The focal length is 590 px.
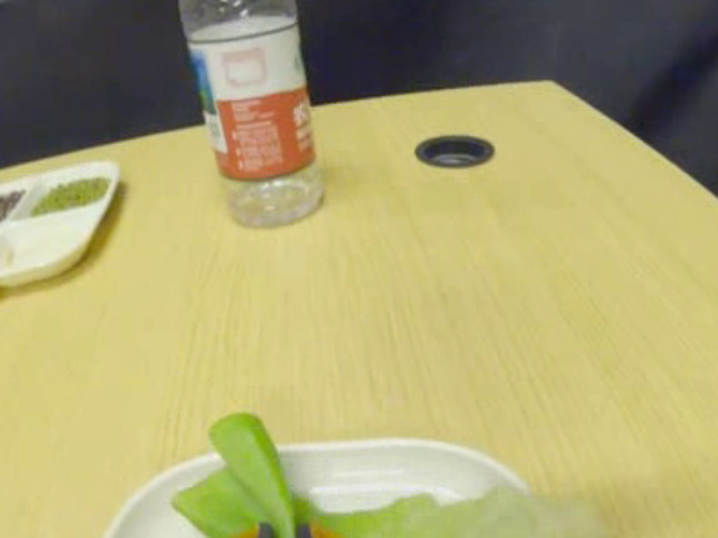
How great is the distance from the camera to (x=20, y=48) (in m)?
0.553

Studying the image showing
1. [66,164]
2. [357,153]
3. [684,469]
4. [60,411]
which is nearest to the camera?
[684,469]

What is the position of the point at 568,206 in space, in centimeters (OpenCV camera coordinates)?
(13.2, -4.5, 35.0)

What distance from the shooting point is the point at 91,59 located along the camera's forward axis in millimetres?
583

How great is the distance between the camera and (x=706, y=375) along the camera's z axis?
0.706 ft

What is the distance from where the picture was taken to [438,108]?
523 mm

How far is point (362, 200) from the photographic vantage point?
0.377m

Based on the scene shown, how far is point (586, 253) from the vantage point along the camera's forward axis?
302 millimetres

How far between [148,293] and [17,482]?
0.144 m

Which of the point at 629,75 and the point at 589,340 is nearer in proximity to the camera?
the point at 589,340

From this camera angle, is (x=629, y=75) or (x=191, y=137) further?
(x=629, y=75)

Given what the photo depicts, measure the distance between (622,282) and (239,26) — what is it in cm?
24.8

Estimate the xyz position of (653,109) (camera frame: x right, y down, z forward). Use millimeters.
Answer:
(408, -251, 704)

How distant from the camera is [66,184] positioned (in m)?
0.430

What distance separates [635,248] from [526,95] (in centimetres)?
29.8

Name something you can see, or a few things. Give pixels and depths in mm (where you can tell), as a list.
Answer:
- white shallow tray (404, 462): 179 mm
- darker green leaf stem (255, 469)

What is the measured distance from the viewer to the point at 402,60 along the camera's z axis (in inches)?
25.66

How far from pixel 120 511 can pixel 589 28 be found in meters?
0.747
